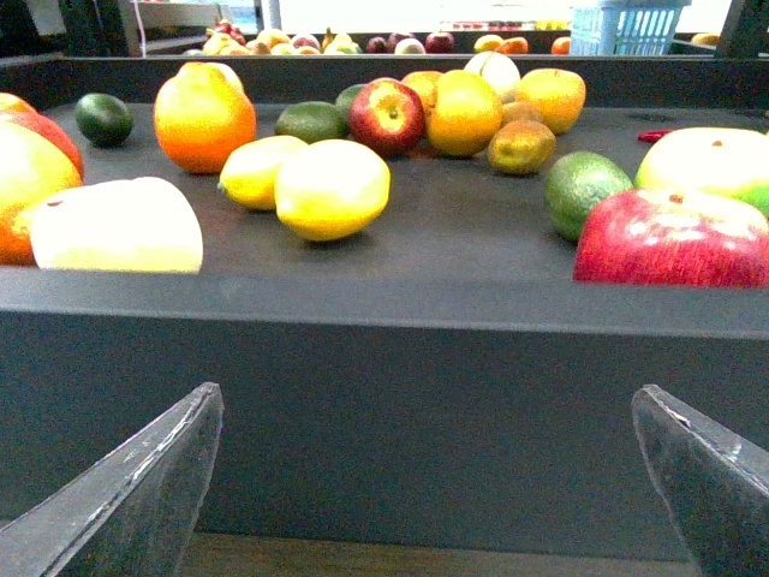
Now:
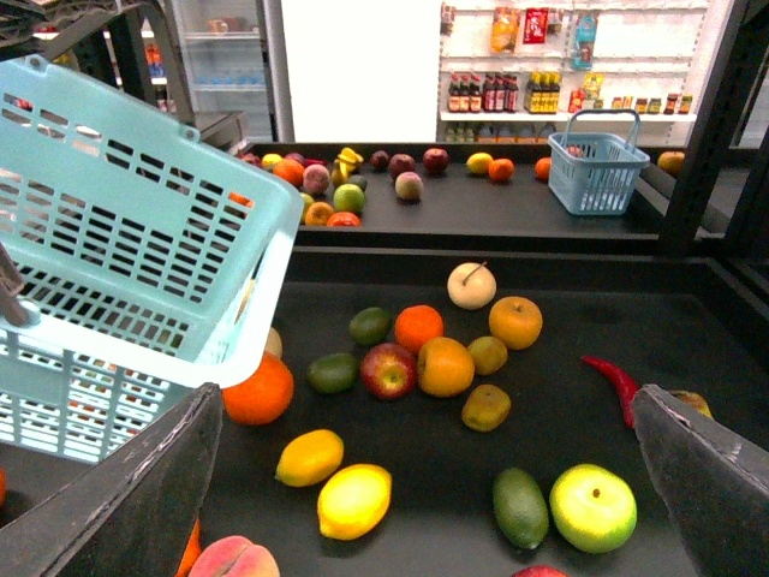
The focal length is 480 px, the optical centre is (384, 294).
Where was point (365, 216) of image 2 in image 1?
hidden
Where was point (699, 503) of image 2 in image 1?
on the gripper
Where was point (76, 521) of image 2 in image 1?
on the gripper
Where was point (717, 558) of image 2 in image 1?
on the gripper
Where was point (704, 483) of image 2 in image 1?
on the gripper
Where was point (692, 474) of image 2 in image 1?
on the gripper
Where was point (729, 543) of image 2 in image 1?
on the gripper
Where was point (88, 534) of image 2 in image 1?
on the gripper
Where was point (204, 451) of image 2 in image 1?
on the gripper
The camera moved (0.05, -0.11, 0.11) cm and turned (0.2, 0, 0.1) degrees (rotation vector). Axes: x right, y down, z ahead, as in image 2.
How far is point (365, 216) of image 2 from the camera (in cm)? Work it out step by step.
Same point in image 1: hidden, so can't triangulate
Depth by eye ≈ 129.0 cm
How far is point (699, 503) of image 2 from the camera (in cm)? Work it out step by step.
Same point in image 1: it moves with the camera, so can't triangulate
Depth by eye ≈ 8.2 cm
